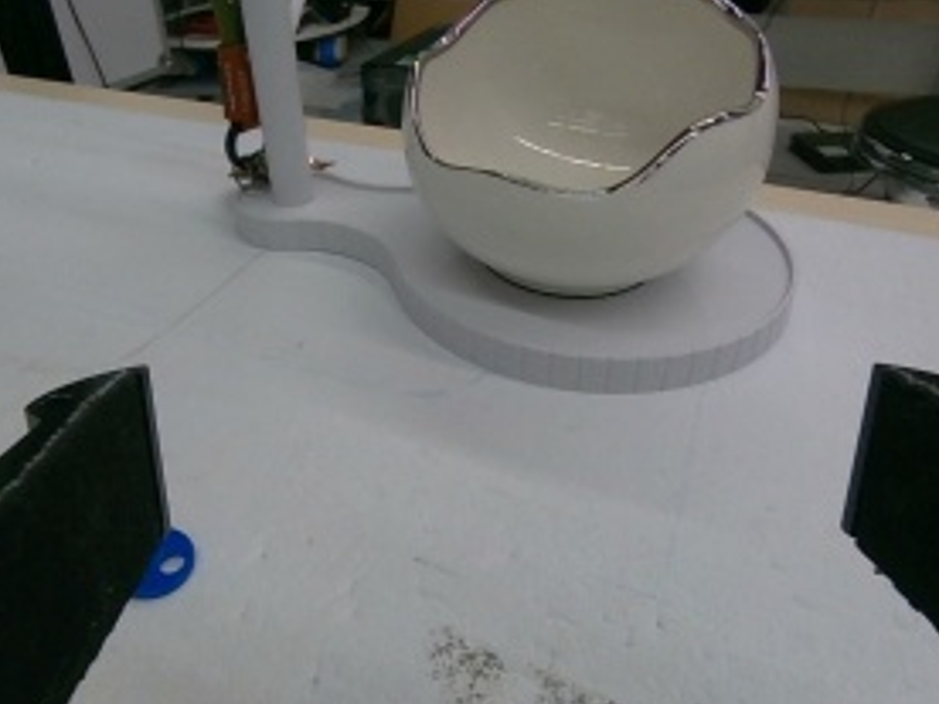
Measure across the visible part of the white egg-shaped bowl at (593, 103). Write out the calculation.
Actual size ≈ 12.3 cm
Opposite edges: (417, 183), (775, 74)
Size in the image = √((775 - 417)² + (183 - 74)²) = 374 px
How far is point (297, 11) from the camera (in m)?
0.325
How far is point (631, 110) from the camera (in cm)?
30.4
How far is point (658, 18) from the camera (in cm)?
27.4
